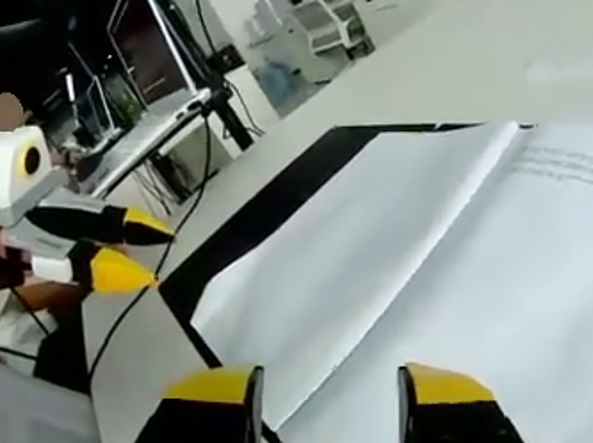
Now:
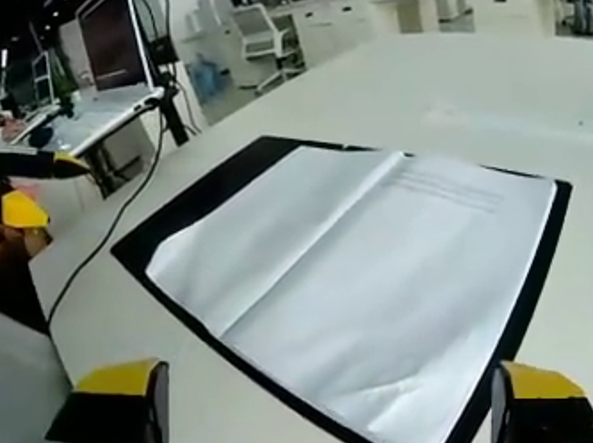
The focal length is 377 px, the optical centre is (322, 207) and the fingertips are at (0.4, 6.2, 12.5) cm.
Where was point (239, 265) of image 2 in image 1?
[317, 304]
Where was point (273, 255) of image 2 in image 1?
[366, 285]
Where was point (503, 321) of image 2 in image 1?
out of view
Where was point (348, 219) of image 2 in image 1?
[464, 225]
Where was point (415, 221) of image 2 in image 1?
[563, 221]
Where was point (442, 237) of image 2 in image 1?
out of view
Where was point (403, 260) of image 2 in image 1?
[560, 288]
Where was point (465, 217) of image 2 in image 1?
out of view
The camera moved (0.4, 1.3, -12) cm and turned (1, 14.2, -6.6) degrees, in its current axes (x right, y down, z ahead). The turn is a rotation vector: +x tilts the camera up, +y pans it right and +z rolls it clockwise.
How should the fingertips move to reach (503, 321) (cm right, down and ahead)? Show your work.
Match in image 1: out of view, so can't triangulate
Depth by eye ≈ 23.2 cm
Right of the camera ≈ 12.5 cm
Down from the camera ≈ 7.9 cm
Offset = (right, down, depth) − fingertips = (12.5, 7.9, 23.2) − (0.4, 6.2, 12.5) = (12.1, 1.7, 10.7) cm
Is that point where the fingertips would close? no
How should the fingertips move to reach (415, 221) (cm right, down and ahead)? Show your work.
Match in image 1: (563, 221)
Lens distortion: too large to triangulate
Depth by eye ≈ 33.9 cm
Right of the camera ≈ 8.6 cm
Down from the camera ≈ 1.3 cm
Offset = (right, down, depth) − fingertips = (8.6, 1.3, 33.9) − (0.4, 6.2, 12.5) = (8.2, -4.9, 21.4) cm
Is that point where the fingertips would close? no
